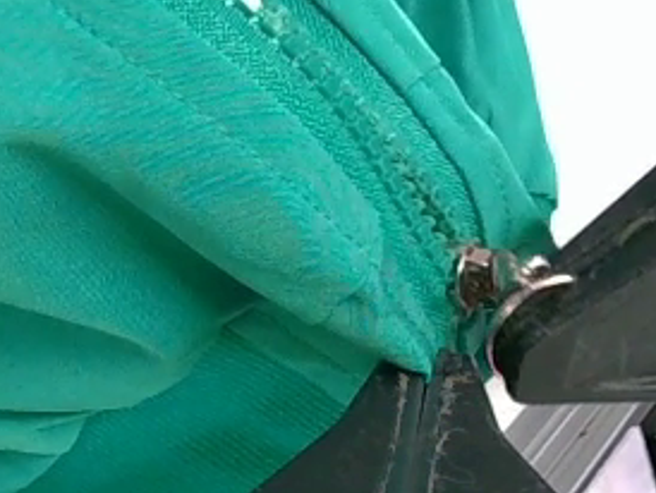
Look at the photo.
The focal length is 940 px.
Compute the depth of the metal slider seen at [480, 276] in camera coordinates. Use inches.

Approximately 5.7 inches

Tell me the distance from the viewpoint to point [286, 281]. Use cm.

Approximately 13.4 centimetres

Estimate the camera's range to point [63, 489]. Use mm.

Approximately 180 millimetres

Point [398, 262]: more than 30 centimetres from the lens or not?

No

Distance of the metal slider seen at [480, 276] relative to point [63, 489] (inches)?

Approximately 3.5 inches

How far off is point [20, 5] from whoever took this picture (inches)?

Approximately 5.6 inches

